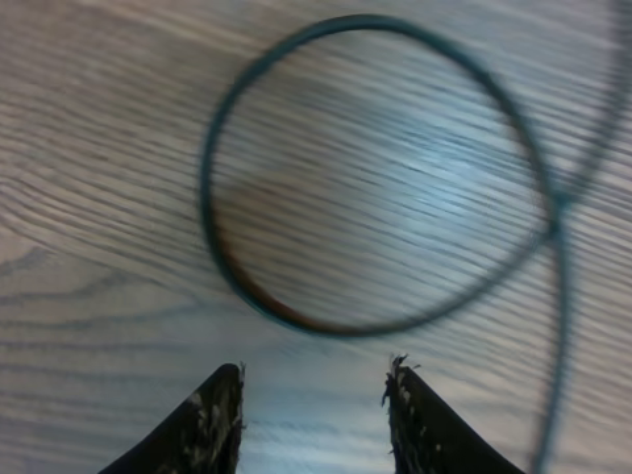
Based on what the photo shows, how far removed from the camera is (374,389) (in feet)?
0.560

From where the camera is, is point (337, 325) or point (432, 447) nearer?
point (432, 447)

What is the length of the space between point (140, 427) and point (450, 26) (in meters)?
0.195

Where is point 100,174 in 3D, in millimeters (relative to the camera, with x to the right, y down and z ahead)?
(-80, -23, 159)

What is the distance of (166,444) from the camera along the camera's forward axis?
0.198 feet

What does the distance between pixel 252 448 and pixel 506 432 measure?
0.105 m

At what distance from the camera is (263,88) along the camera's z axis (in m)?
0.154

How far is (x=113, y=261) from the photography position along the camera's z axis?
16.4 cm

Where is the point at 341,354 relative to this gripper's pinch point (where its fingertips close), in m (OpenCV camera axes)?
(0.010, 0.013, 0.074)

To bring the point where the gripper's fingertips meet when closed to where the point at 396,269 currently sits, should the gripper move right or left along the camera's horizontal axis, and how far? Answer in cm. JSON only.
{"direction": "right", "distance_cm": 3.1}

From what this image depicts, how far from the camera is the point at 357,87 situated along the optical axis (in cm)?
15.3

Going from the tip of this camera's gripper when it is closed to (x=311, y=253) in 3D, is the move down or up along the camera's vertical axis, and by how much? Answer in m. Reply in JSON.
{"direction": "up", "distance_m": 0.028}

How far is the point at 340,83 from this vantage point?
153 millimetres

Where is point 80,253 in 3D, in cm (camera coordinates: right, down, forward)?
(-9.0, 0.6, 16.4)

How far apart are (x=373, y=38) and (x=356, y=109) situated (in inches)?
0.99

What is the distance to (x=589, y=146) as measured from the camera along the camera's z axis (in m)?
0.156

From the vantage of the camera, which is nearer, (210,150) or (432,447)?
(432,447)

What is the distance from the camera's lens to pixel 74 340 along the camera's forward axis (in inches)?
6.66

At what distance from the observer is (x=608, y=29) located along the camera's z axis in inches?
5.88

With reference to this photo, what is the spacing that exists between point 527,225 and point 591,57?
2.52 inches

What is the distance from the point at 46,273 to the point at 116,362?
4.4 cm

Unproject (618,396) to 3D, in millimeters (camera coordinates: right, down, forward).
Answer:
(123, 65, 170)

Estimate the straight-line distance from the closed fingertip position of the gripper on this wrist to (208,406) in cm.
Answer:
3.0
